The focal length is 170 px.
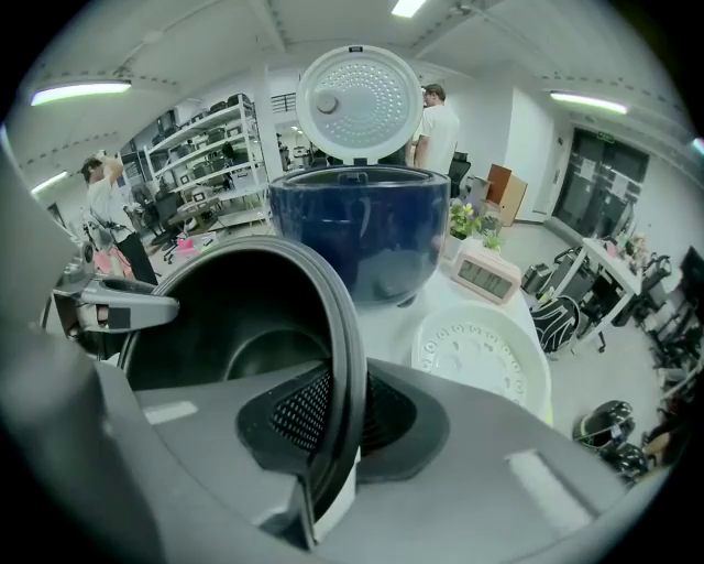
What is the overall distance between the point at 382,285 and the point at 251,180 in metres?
2.882

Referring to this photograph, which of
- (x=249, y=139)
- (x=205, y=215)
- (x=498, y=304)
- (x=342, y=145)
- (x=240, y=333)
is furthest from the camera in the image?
(x=205, y=215)

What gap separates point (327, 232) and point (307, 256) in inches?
1.93

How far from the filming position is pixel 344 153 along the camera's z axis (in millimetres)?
318

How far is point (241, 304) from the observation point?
162 mm

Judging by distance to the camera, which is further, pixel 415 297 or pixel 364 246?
pixel 415 297

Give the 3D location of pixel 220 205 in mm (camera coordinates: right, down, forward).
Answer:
(-2481, -1388, 2602)

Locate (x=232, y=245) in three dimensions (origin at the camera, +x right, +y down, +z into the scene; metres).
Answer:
(-0.112, -0.031, 0.140)

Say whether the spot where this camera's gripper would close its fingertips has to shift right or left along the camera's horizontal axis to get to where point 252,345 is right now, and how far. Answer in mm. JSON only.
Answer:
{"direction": "left", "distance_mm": 102}

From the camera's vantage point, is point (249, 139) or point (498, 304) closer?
point (498, 304)

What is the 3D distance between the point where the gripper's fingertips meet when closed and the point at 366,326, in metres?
0.169

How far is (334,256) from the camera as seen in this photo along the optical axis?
0.178m

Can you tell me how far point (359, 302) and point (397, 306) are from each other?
0.364 feet

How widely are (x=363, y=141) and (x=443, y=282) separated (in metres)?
0.358

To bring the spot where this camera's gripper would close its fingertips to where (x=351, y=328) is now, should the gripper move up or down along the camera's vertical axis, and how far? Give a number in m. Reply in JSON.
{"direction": "up", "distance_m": 0.022}

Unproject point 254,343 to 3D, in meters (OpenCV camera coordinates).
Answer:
(-0.107, 0.074, 0.167)

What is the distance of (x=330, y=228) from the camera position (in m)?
0.161

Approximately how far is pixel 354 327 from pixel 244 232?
2863 mm

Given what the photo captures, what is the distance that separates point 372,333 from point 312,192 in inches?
8.53

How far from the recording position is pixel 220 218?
8.127 ft

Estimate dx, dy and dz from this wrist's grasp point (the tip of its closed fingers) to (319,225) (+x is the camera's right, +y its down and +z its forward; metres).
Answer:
(-0.023, -0.106, 0.056)

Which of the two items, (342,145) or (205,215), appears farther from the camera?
(205,215)

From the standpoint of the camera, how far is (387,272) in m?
0.191

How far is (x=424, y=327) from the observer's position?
216mm

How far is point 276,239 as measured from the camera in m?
0.135

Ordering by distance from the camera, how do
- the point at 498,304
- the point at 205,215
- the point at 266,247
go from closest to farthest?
the point at 266,247
the point at 498,304
the point at 205,215

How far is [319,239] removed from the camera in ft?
0.563
